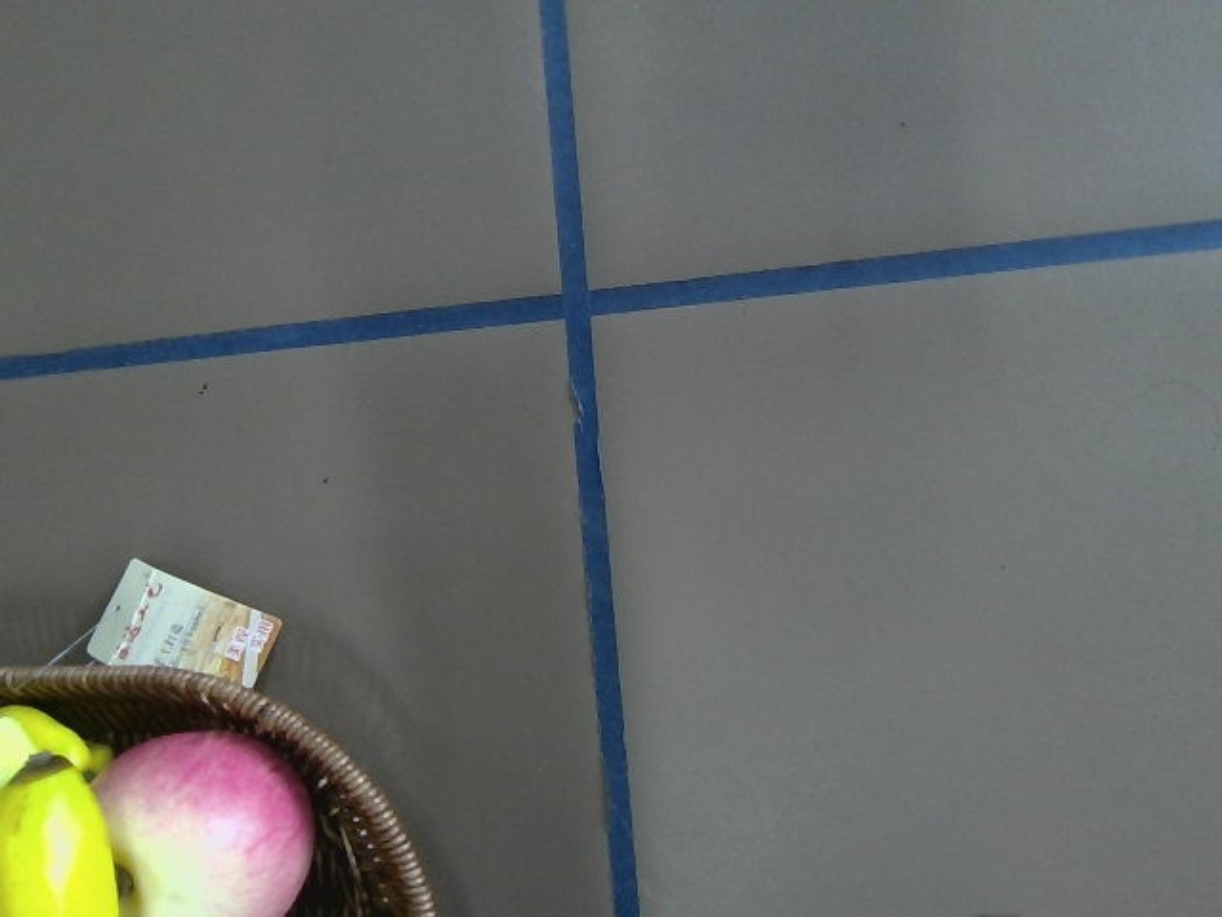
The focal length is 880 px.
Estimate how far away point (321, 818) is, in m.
0.35
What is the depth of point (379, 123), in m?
0.35
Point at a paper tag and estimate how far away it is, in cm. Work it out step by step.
Pixel: (184, 621)
Edges: (106, 606), (261, 670)
Size in the image = sqrt((261 - 106)^2 + (670 - 606)^2) = 168 px
Real size ≈ 7.3 cm
Distance = focal length * real size / size in the image = 880 * 7.3 / 168 = 38.2 cm
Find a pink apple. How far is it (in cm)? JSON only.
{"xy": [210, 824], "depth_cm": 29.6}
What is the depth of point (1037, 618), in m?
0.33
